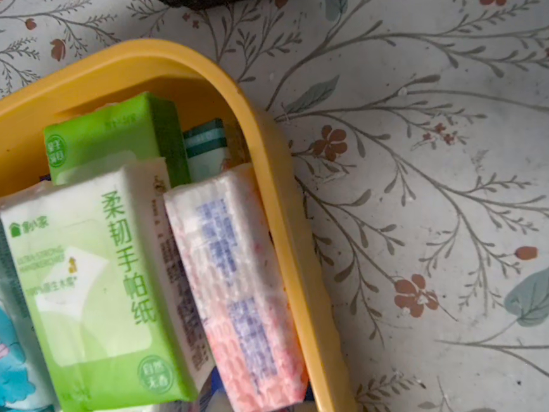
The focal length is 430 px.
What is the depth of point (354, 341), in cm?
21.1
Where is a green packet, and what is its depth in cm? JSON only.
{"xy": [90, 239], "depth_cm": 14.1}
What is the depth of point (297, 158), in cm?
21.3
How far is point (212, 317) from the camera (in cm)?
14.5
